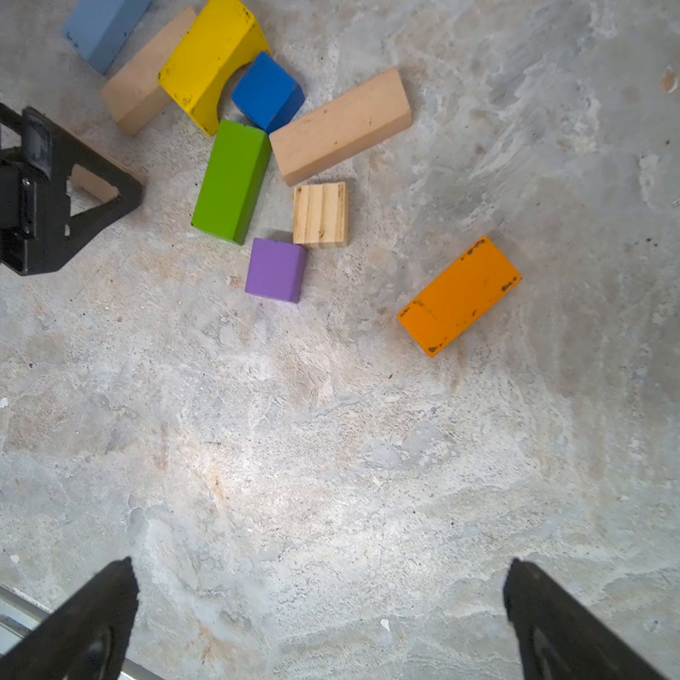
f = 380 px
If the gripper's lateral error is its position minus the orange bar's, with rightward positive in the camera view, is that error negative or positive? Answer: negative
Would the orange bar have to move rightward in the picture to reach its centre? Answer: no
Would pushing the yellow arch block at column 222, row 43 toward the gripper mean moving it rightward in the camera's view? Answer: yes
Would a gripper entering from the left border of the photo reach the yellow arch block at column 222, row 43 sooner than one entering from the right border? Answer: yes
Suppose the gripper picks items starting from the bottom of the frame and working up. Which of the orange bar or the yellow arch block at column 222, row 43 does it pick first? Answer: the orange bar
